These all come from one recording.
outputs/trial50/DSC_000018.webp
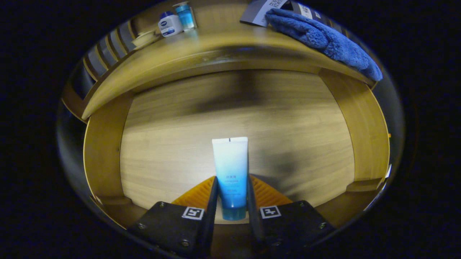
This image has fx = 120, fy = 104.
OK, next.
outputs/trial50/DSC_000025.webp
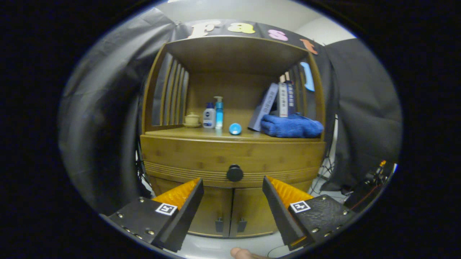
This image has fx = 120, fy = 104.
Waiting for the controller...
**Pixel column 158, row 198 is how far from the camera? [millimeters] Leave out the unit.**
79

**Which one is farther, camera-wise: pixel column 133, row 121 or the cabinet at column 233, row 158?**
pixel column 133, row 121

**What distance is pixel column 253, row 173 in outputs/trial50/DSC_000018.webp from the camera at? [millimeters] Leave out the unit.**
152

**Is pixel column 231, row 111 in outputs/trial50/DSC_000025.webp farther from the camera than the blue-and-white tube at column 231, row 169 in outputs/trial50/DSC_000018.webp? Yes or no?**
Yes.

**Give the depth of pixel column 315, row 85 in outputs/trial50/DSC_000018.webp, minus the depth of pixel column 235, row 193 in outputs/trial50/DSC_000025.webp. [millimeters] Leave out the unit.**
-77

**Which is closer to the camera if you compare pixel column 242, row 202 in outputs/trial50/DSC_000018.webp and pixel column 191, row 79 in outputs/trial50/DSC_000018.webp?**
pixel column 242, row 202 in outputs/trial50/DSC_000018.webp

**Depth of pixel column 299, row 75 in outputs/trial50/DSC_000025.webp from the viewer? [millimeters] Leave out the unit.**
384

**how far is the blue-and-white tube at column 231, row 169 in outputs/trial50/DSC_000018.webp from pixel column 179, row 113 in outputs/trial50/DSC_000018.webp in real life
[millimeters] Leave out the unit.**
151

